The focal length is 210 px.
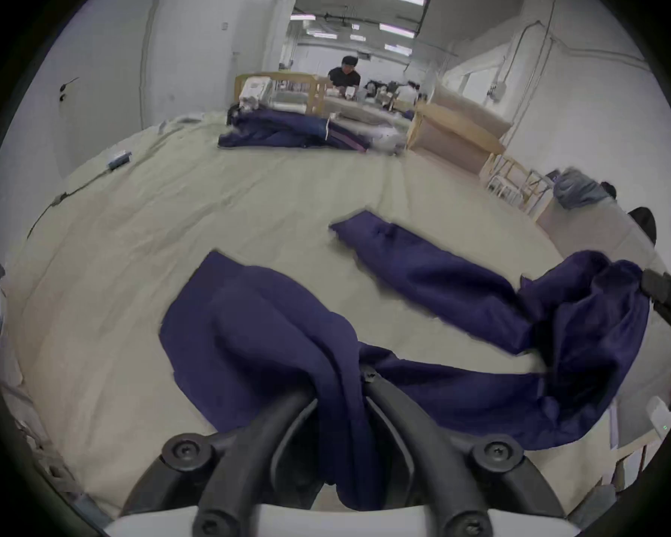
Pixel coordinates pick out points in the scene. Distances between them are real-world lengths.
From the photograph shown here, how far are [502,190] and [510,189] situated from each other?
0.09 metres

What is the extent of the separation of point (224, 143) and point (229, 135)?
30 mm

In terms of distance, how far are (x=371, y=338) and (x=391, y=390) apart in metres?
0.12

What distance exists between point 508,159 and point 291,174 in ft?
10.35

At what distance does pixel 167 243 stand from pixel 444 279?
1.157 feet

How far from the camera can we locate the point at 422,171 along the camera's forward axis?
60.6cm

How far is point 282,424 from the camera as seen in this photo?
0.06m

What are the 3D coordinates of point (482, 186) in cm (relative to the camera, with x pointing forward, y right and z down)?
(80.2, 68.1, -39.2)

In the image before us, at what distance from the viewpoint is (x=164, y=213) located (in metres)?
0.24

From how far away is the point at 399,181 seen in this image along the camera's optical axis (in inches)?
18.66

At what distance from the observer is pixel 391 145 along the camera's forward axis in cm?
61.6

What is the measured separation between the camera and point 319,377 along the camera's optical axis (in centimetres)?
8.9

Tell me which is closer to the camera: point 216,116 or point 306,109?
point 216,116

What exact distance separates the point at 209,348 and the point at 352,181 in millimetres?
376

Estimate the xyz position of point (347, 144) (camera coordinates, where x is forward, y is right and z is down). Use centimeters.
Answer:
(54.4, 3.0, -35.3)

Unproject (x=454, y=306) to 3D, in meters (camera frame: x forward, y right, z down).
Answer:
(0.230, 0.144, 0.046)

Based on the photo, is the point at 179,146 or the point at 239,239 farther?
the point at 179,146

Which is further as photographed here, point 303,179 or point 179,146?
point 179,146

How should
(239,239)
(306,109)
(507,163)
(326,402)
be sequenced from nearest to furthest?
(326,402), (239,239), (306,109), (507,163)

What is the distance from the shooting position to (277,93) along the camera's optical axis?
1.49 meters

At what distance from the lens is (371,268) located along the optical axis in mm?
247

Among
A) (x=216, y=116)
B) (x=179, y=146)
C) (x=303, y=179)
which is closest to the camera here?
(x=303, y=179)

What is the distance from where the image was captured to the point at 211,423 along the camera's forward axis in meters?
0.11
